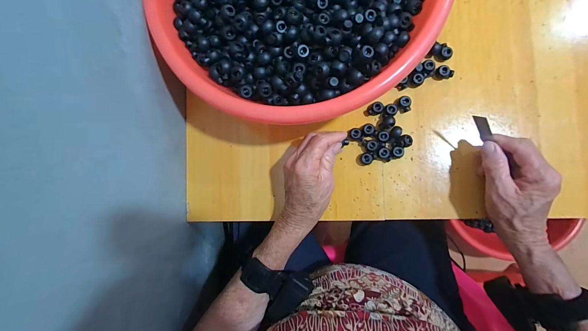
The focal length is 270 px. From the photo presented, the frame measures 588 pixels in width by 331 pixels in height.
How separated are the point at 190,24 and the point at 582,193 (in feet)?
1.784

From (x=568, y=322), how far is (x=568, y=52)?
333 mm

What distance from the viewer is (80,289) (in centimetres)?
23.4

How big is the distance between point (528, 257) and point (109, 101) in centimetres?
48.3

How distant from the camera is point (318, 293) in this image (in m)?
0.385

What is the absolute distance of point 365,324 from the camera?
1.018ft

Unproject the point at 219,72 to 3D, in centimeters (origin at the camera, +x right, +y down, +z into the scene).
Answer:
(-9.1, -11.3, 32.7)

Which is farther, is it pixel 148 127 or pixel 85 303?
pixel 148 127

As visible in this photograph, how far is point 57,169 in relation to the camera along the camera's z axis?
21.4 centimetres

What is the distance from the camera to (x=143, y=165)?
314 millimetres

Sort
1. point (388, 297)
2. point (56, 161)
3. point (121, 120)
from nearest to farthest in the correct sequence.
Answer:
point (56, 161) < point (121, 120) < point (388, 297)

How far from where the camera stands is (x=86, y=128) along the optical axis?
0.238m

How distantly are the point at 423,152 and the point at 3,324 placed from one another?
1.444 ft

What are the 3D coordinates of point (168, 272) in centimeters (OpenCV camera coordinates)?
(-17.4, 14.9, 37.0)

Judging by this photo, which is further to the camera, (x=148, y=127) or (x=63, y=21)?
(x=148, y=127)

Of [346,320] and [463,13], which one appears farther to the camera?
[463,13]

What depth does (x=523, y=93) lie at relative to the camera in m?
0.363

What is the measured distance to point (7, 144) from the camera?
18.1cm

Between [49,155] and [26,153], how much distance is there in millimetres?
16

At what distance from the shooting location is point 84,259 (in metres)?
0.237

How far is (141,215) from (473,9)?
51.5cm

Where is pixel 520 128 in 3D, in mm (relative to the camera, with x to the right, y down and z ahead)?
(304, -50, 359)

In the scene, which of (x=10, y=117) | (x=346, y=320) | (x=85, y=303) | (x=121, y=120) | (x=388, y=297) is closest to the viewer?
(x=10, y=117)
